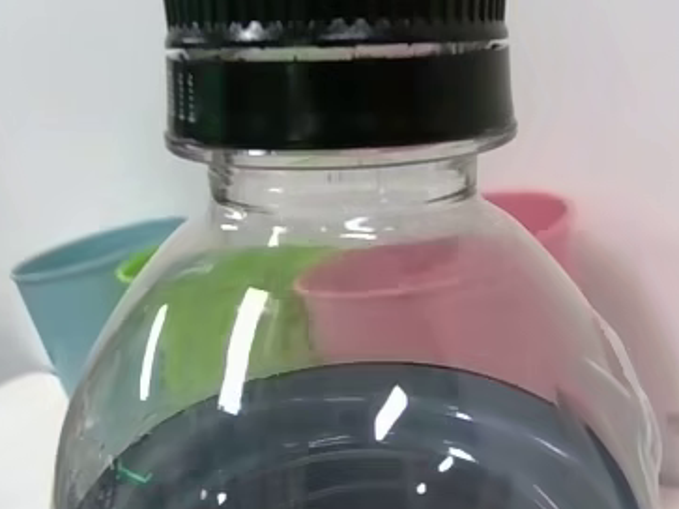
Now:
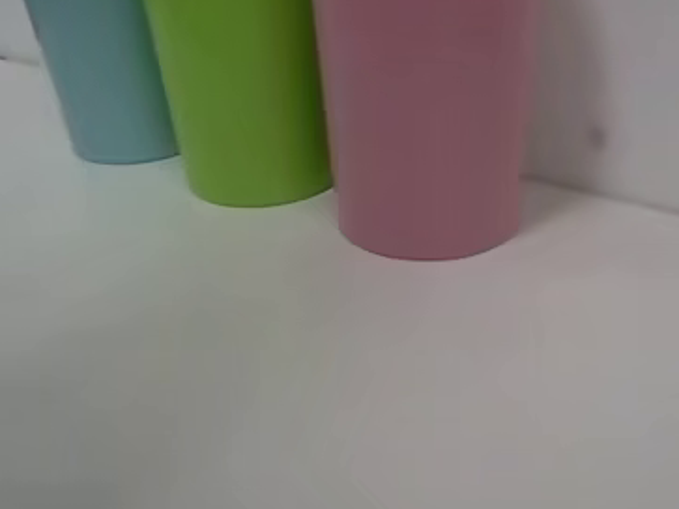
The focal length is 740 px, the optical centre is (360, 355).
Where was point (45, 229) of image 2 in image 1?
out of view
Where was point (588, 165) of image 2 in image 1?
[677, 455]
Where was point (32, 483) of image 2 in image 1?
out of view
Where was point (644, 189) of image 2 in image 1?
out of view
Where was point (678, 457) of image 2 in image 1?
out of view
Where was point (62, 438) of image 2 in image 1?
out of view
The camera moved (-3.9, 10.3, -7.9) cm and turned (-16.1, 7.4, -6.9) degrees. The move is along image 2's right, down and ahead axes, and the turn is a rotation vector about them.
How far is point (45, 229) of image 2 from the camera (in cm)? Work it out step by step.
Match in image 1: out of view, so can't triangulate
Depth ~ 62.8 cm
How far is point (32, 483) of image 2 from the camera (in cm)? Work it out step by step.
Match in image 1: out of view, so can't triangulate
Depth ~ 39.6 cm
